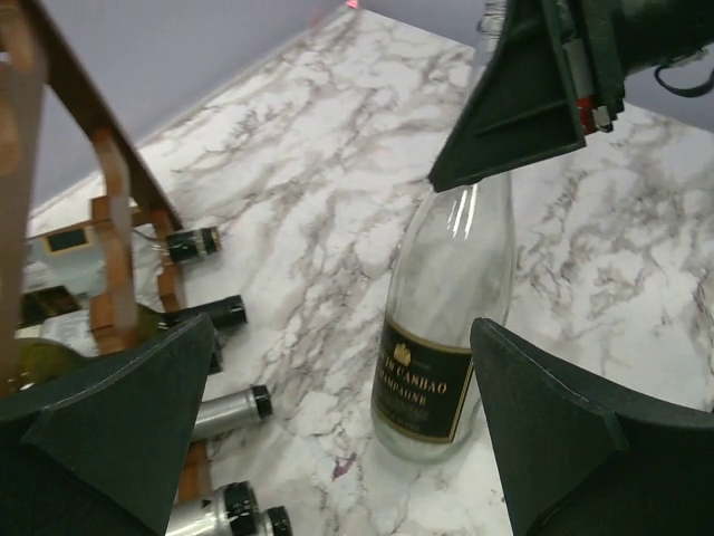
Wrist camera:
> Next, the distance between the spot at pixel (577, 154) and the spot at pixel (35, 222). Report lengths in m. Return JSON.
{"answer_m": 0.684}
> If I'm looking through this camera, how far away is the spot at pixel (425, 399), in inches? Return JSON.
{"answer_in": 11.4}
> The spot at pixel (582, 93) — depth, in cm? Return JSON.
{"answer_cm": 21.7}
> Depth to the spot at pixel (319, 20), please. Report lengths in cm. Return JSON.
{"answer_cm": 76.2}
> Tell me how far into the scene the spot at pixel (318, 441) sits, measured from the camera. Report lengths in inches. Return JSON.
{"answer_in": 14.6}
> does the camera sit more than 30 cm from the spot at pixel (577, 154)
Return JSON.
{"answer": true}
